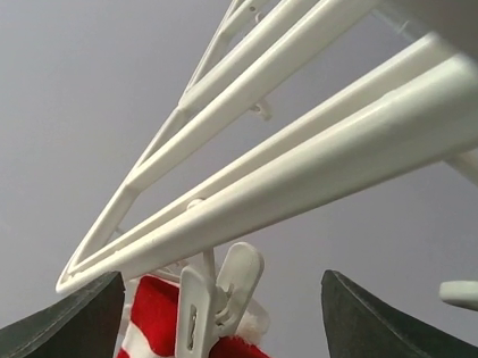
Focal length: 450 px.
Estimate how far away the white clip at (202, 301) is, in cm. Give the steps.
Real span ≈ 2.4 cm
Edge pixels: (180, 291), (240, 320)
Span in pixels = √((240 − 180)² + (320 − 291)²) = 67 px
Distance from the camera = focal length × real span / span in pixels = 450 × 2.4 / 67 = 16.1 cm
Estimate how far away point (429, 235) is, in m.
0.533
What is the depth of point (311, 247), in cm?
58.1
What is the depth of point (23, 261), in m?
0.702
